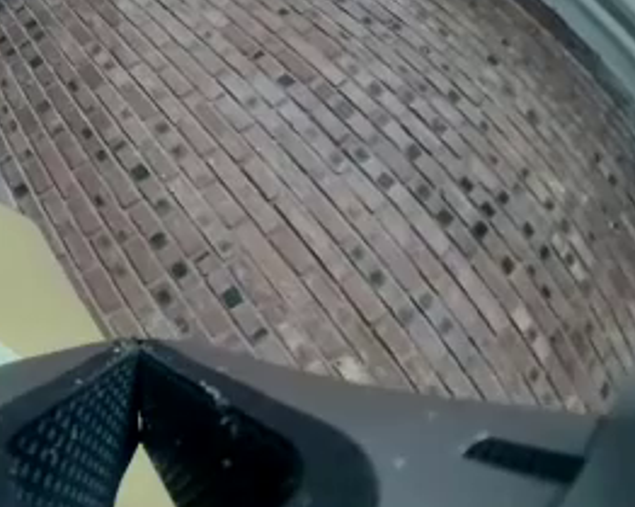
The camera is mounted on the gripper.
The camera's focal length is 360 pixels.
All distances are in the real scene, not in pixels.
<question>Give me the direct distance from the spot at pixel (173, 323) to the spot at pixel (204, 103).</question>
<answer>0.59 meters</answer>
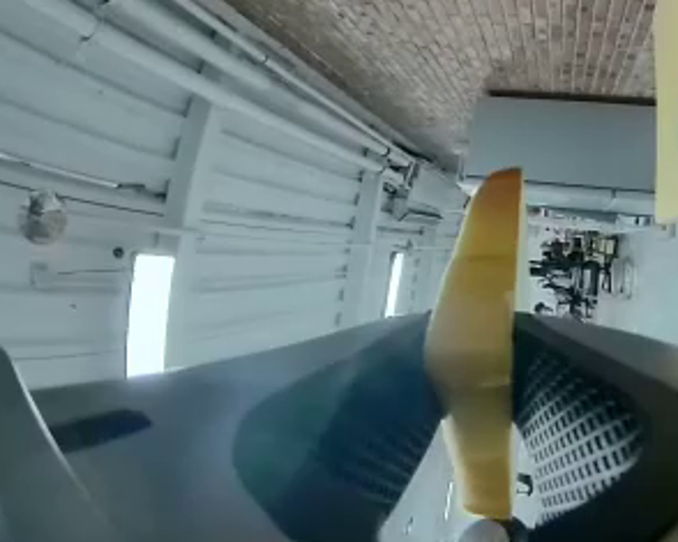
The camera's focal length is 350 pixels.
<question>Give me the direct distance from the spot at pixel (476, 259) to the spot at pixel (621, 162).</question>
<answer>1.95 meters</answer>
